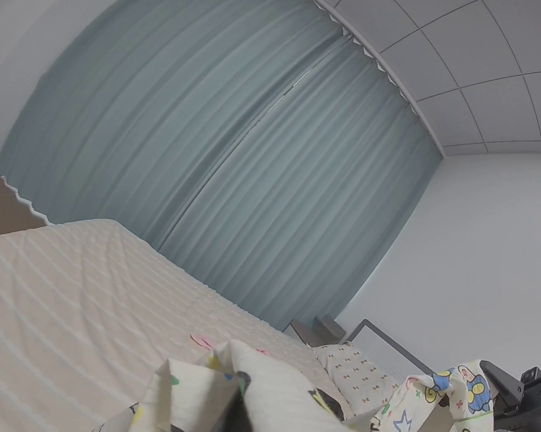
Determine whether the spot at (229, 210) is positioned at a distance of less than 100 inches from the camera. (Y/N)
Y
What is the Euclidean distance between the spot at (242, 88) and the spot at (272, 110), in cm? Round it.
28 centimetres
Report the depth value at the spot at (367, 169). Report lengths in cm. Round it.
182 centimetres
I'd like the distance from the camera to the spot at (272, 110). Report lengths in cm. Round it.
156 centimetres
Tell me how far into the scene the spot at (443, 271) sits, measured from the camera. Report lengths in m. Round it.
1.32 metres
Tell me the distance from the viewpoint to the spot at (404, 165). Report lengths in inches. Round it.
77 inches
